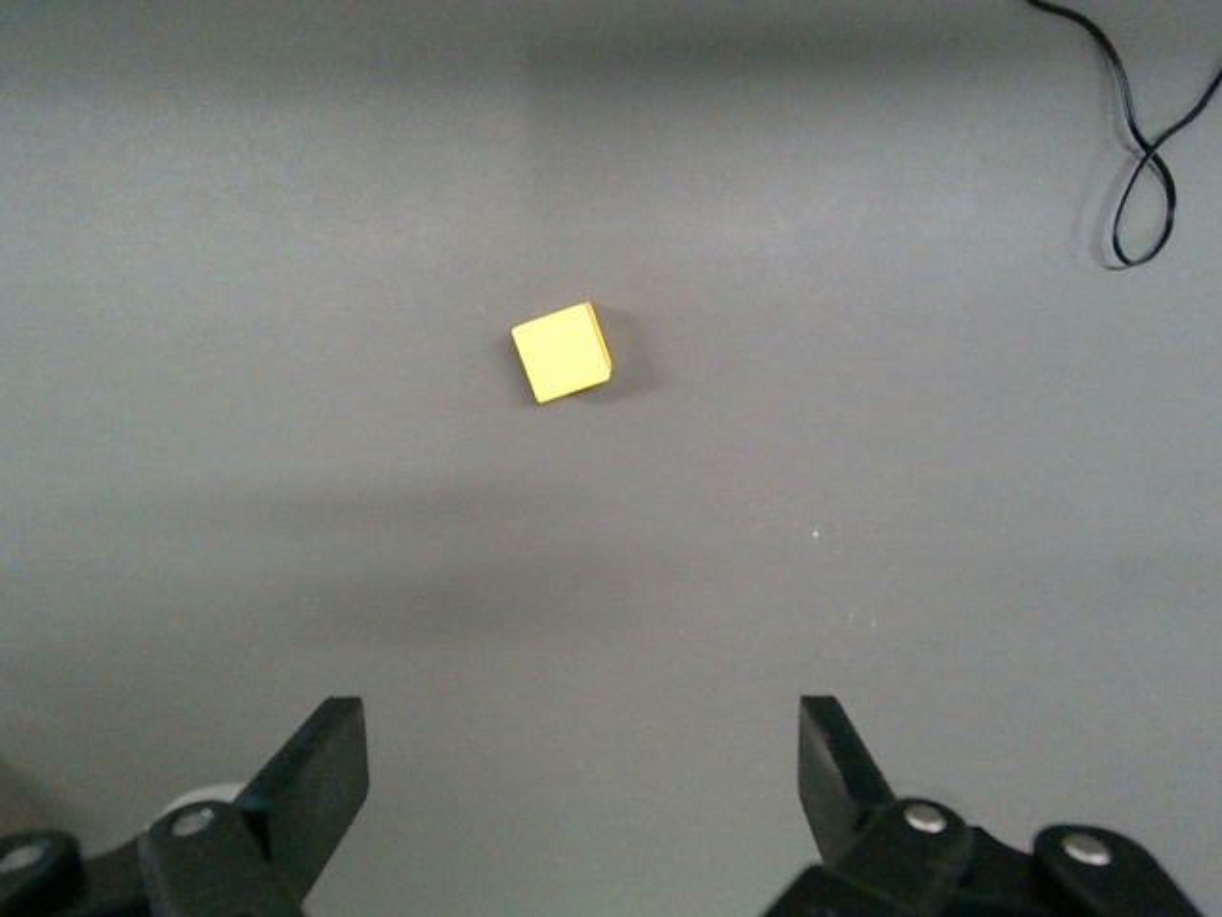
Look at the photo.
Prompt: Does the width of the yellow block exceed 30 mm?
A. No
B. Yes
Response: B

